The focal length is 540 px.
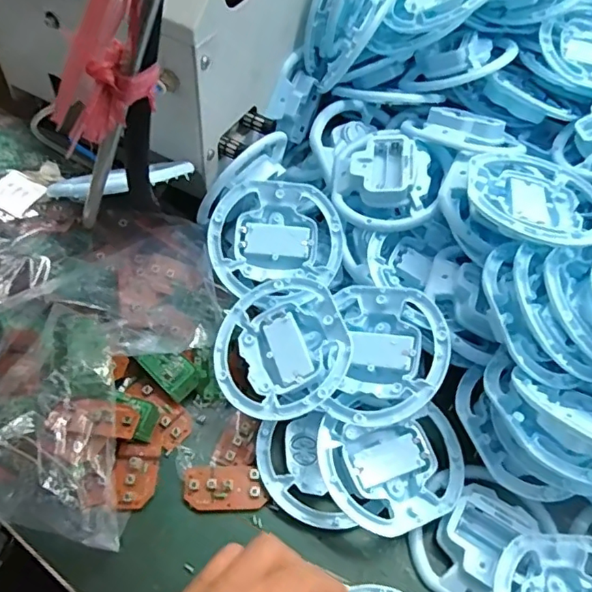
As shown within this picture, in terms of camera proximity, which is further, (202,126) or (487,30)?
(487,30)

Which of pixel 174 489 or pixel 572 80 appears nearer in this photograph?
pixel 174 489

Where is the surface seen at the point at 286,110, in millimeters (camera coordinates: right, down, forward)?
(-9, -169, 493)

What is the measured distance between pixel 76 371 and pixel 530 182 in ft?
1.189

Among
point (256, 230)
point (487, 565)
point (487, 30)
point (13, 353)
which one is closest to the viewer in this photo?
point (487, 565)

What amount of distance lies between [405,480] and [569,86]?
357 mm

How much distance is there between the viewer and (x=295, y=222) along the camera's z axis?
0.449 metres

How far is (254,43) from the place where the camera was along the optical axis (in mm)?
420

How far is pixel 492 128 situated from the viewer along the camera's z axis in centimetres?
44.9

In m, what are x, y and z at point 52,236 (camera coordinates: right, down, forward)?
(-0.174, -0.043, 0.388)

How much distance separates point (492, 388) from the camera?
364mm

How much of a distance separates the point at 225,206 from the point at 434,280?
174 millimetres

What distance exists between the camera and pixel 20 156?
43.1 centimetres

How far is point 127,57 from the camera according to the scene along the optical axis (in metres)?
0.238

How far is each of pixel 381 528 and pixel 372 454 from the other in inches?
2.01

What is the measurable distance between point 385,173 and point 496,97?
0.135m

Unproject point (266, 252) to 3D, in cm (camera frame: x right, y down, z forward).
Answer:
(-2.4, -3.6, 44.0)

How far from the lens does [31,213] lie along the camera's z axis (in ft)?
1.299

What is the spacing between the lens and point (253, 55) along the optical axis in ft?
1.401

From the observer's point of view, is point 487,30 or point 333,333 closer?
point 333,333

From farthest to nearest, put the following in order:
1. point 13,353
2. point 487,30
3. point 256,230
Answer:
point 487,30 → point 256,230 → point 13,353

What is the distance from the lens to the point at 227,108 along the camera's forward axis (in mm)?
426
